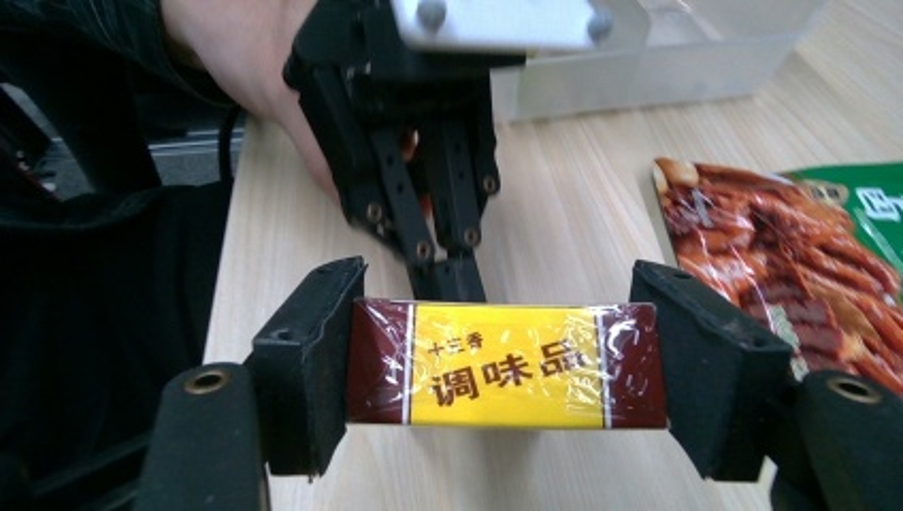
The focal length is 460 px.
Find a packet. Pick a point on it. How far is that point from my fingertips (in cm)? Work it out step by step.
Where the fingertips would meet: at (487, 282), depth ≈ 11.2 cm
Packet: at (458, 365), depth ≈ 8.4 cm
Ahead = object depth - fingertip depth = 8.4 - 11.2 = -2.8 cm
Right of the fingertips ≈ -0.7 cm
Down from the fingertips ≈ 1.3 cm
Distance = sqrt(ahead^2 + right^2 + down^2) = sqrt((-2.8)^2 + (-0.7)^2 + 1.3^2) = 3.2 cm
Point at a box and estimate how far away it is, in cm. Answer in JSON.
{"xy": [691, 50], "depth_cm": 27.0}
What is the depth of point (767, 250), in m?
0.23
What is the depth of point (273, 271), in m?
0.24
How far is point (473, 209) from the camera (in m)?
0.18
